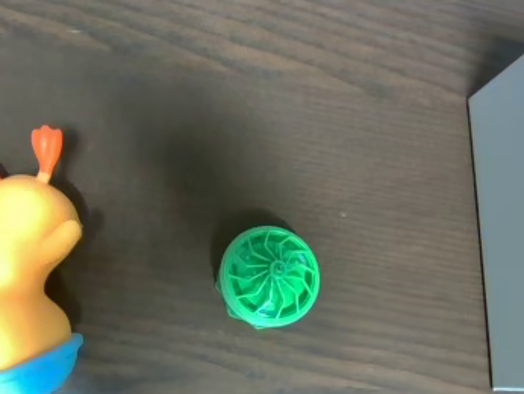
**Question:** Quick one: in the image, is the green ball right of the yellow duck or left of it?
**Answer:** Right.

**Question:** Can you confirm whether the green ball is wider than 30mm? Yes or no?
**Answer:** Yes.

